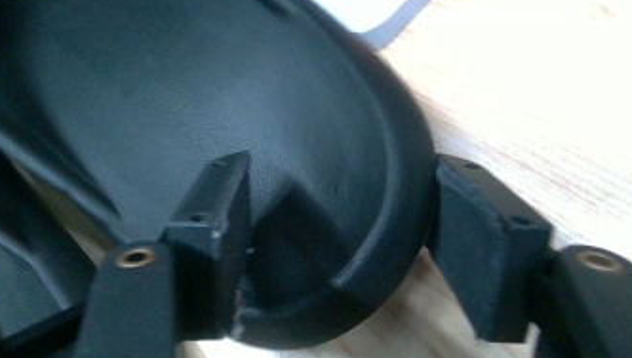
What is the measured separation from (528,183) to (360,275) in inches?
2.82

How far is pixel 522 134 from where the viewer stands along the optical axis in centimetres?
13.5

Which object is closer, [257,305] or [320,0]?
[257,305]

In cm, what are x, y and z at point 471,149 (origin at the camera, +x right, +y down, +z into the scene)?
(5.0, -1.0, 13.6)

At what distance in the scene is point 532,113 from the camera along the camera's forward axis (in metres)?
0.137

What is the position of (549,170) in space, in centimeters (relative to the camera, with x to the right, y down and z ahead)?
(7.1, -0.3, 12.9)

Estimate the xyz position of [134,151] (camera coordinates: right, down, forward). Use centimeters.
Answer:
(-6.2, -0.9, 13.7)

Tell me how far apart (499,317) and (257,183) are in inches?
2.71

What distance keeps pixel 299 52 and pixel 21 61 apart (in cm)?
12.8

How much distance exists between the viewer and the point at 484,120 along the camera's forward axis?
13.9 cm

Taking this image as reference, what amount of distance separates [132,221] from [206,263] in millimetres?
69

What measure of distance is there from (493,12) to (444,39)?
2.1 centimetres

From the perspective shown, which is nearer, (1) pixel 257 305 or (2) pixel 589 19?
(1) pixel 257 305

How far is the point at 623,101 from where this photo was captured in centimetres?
13.3

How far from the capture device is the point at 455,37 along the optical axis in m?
0.154

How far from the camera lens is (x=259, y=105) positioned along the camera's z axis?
13.0cm

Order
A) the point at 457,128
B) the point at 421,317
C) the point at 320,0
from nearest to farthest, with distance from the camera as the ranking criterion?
the point at 421,317, the point at 457,128, the point at 320,0

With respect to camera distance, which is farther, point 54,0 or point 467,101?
point 54,0

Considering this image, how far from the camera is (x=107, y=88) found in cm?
15.6

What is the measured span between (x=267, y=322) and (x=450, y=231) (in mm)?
43

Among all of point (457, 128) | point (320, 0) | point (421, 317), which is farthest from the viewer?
point (320, 0)

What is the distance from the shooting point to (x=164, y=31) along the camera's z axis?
159mm

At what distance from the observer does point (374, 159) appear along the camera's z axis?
9.8cm
